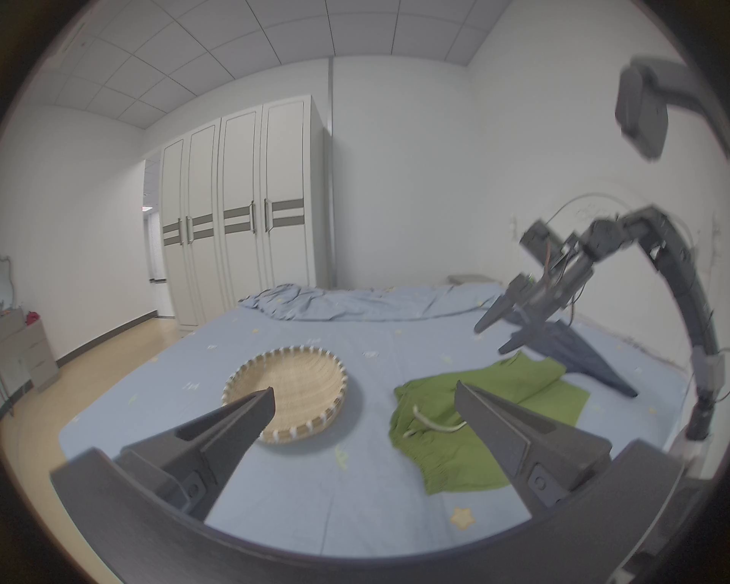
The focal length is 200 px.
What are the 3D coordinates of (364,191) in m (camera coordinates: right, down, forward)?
(-0.006, -0.957, 1.741)

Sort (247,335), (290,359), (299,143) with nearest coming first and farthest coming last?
(290,359) → (247,335) → (299,143)

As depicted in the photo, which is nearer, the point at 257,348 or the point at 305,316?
the point at 257,348

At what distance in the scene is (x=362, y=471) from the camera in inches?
9.98

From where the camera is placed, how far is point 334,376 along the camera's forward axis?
44.8 centimetres

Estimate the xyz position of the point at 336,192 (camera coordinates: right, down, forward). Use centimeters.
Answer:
(-27.2, -94.7, 173.5)

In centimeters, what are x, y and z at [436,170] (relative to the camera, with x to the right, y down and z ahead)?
(69.7, -118.6, 167.9)

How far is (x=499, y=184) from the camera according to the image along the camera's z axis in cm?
143.7

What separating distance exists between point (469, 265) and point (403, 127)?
5.136 feet

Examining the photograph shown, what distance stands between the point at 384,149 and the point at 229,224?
153.4cm

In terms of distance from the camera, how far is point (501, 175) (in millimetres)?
1394

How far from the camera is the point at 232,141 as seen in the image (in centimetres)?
112.8

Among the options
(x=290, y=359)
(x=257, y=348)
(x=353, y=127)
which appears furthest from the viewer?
(x=353, y=127)

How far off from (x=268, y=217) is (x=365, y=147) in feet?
3.74

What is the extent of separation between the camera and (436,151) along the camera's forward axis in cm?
162.4

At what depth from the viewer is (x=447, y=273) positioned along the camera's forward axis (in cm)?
195.5

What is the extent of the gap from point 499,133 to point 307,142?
1.68 metres

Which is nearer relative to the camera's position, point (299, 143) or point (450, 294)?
point (450, 294)

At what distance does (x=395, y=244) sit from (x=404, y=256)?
147 mm

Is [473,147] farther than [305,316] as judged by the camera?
Yes

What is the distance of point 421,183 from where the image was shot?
1.72m

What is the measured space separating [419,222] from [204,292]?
210.2 cm

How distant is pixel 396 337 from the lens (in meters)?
0.72
